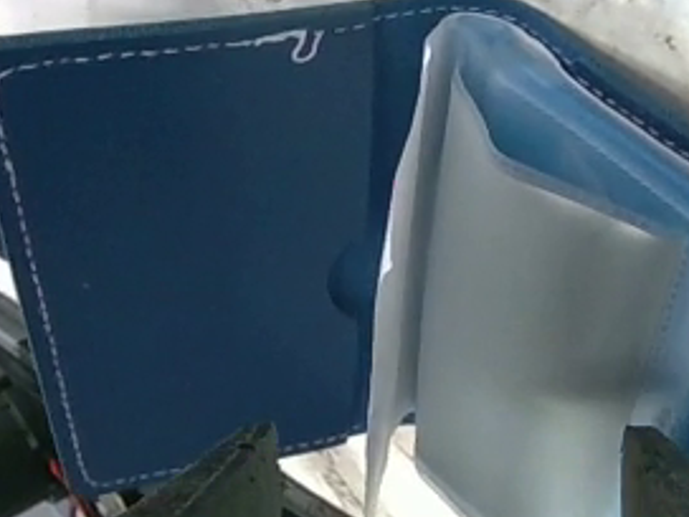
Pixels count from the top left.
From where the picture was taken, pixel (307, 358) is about 18.4 centimetres away.
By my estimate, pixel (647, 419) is 13.8 centimetres from the camera.
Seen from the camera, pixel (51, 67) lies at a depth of 14.4 centimetres.
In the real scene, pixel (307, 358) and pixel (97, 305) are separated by 3.8 centimetres, point to point.
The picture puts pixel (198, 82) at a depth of 15.1 centimetres.
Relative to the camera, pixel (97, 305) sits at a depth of 16.9 centimetres.
